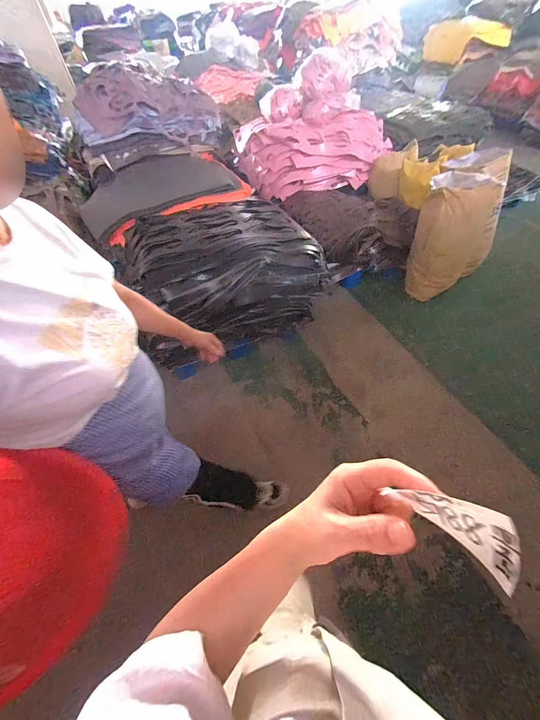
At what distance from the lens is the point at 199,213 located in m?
1.587

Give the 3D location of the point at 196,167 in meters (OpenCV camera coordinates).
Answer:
(-0.567, -1.490, 2.245)

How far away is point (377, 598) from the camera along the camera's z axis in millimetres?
938

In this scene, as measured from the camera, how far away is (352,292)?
2103 mm

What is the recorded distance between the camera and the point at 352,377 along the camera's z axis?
1.768 metres

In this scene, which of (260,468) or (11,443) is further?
(260,468)

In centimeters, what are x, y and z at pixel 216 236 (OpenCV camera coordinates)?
(-25.6, -59.0, 139.1)

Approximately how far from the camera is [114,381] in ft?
1.657

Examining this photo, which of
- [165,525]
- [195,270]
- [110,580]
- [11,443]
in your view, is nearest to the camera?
[11,443]

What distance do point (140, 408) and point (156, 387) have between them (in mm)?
80

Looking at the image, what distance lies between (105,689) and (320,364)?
65.71 inches

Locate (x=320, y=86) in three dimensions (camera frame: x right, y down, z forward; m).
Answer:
(0.355, -1.906, 2.025)

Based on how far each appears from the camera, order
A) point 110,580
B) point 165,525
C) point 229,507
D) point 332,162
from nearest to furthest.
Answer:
point 110,580 < point 165,525 < point 229,507 < point 332,162

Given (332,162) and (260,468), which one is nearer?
(260,468)

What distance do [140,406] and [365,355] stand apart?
1.434 meters

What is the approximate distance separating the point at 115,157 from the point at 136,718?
263.8cm

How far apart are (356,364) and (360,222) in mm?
914

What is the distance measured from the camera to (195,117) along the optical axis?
6.726ft

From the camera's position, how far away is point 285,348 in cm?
176.5

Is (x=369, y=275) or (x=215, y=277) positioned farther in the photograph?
(x=369, y=275)

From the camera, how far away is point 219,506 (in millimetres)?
1026

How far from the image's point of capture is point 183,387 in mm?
1674

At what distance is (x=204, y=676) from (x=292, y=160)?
2.578 meters
